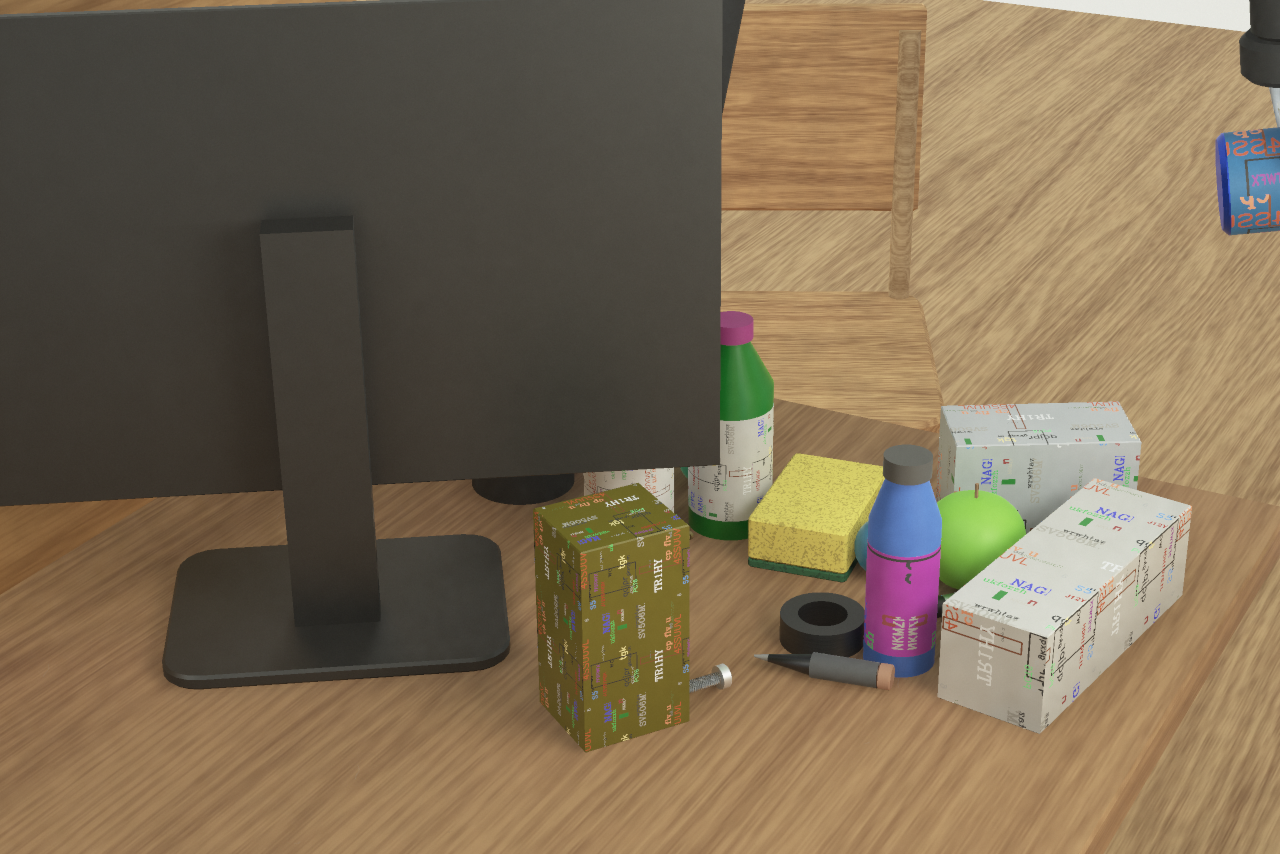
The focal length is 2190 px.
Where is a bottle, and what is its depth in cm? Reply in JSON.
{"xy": [741, 439], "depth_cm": 150.5}
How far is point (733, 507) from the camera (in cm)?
152.7
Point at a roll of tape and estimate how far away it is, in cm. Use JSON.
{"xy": [822, 624], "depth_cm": 143.0}
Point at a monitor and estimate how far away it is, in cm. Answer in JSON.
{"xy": [354, 290], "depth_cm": 132.3}
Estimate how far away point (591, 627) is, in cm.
126.6
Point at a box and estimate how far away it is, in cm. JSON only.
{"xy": [1062, 604], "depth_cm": 131.8}
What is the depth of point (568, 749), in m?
1.305
